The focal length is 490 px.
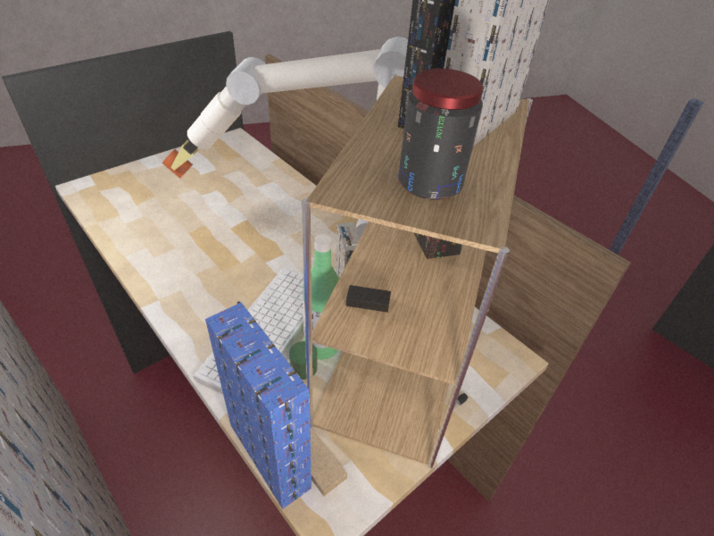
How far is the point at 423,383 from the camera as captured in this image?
3.323ft

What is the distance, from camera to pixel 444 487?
1.812 m

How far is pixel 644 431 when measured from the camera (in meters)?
2.020

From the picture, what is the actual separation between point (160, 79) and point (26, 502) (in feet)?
4.073

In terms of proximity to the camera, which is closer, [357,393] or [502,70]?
[502,70]

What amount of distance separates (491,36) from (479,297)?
0.867m

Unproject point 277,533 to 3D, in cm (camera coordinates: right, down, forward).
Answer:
(-26.9, 89.5, 166.8)

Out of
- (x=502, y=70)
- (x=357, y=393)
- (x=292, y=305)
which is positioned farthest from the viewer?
(x=292, y=305)

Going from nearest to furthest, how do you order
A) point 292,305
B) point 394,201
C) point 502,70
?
point 394,201 → point 502,70 → point 292,305

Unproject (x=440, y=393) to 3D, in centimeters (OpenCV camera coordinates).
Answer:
(16.8, 25.3, 99.8)

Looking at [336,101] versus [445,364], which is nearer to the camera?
[445,364]

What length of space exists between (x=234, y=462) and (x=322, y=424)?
1.072 meters

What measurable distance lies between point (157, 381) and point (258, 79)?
59.19 inches

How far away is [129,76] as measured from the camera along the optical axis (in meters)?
1.414

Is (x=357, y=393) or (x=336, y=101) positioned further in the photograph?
(x=336, y=101)

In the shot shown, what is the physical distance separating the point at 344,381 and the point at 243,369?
382 mm

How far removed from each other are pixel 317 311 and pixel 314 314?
0.036ft

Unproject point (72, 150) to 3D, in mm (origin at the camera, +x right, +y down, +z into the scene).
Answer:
(-818, -338, 1424)

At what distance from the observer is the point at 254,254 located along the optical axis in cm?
128.0

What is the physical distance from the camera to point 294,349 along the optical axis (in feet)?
3.282

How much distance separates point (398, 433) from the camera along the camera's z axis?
93.0 centimetres

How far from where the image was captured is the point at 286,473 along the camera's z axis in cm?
75.0

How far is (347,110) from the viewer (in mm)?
1460
